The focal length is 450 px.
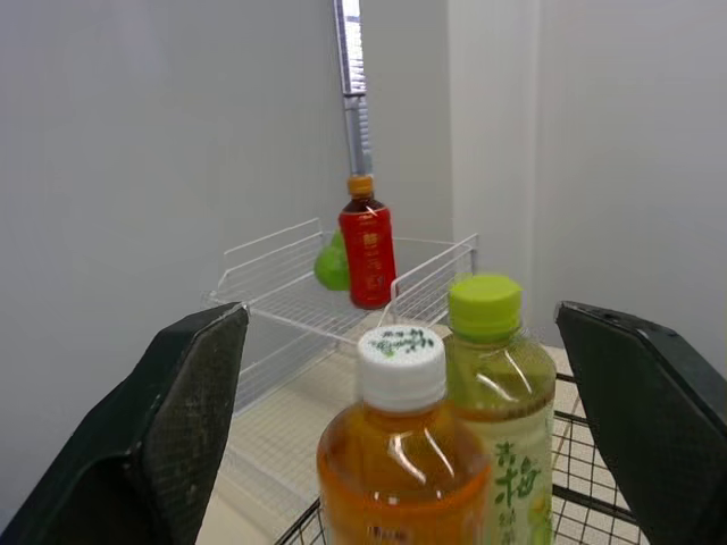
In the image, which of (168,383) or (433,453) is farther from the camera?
(433,453)

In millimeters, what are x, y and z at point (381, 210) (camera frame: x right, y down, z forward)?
(18, -69, 502)

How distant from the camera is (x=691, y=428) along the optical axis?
6.2cm

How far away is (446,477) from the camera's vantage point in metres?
0.139

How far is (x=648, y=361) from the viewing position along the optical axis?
0.230 feet

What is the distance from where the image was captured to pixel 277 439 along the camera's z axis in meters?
0.538

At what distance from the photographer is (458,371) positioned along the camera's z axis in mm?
188

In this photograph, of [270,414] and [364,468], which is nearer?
[364,468]

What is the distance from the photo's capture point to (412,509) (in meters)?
0.134

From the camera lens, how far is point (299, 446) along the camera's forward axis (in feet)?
1.714

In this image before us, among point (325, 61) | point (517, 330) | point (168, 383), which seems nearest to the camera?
point (168, 383)

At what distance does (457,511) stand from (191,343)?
105 mm

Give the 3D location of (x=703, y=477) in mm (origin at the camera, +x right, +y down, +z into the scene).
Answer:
(47, 29, 62)

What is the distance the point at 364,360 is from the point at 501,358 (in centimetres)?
7.0

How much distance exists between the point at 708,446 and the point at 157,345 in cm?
8.4

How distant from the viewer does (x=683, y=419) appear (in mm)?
63

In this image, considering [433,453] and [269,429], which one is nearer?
[433,453]

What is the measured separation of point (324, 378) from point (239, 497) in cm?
21.9

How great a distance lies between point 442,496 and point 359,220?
1.266 feet

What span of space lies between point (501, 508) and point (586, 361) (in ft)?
0.427

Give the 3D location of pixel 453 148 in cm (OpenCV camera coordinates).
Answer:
(15.2, -21.3, 76.3)

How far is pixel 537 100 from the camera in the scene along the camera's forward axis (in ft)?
2.938

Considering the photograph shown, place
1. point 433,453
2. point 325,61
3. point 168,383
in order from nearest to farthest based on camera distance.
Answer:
point 168,383, point 433,453, point 325,61
